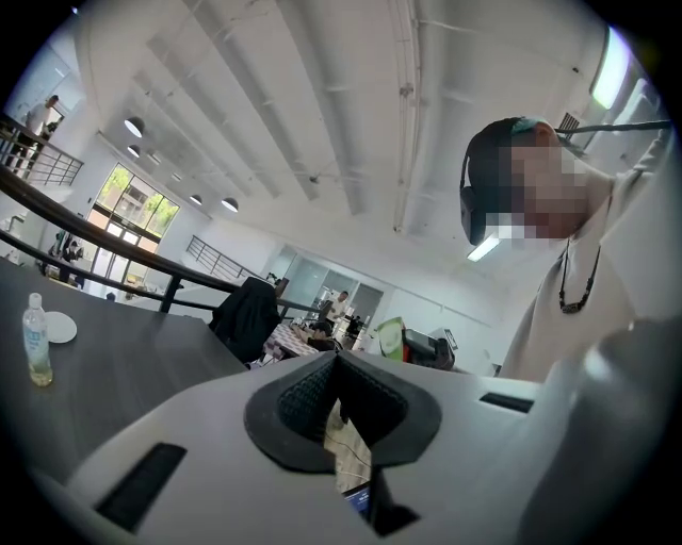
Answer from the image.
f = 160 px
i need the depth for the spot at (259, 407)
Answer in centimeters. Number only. 6.4
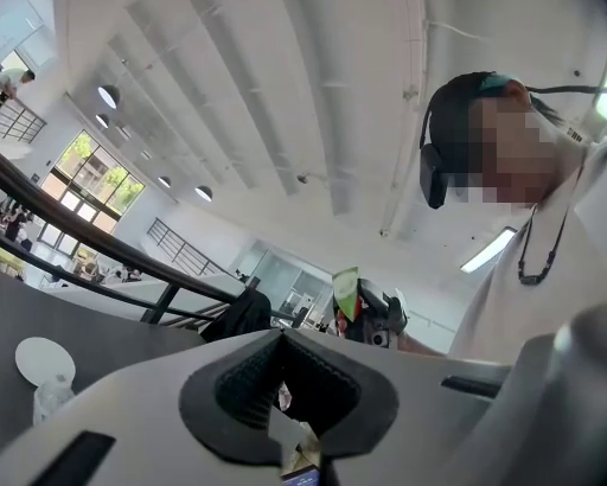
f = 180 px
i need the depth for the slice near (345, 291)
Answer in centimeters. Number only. 31.0
